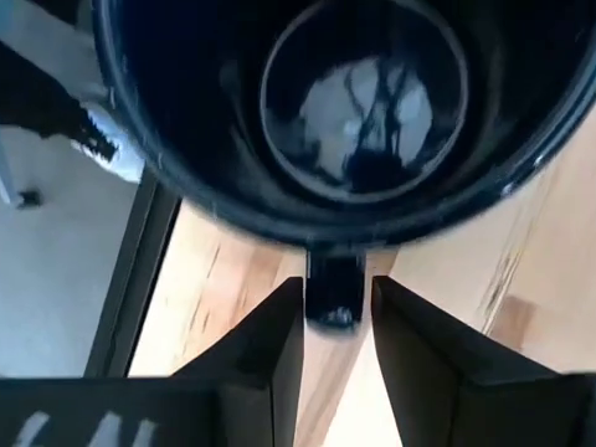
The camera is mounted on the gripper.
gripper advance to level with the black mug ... 0.054 m.
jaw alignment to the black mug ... Right by 0.004 m, up by 0.040 m.
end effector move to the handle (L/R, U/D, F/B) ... Left by 0.002 m, up by 0.008 m, back by 0.003 m.
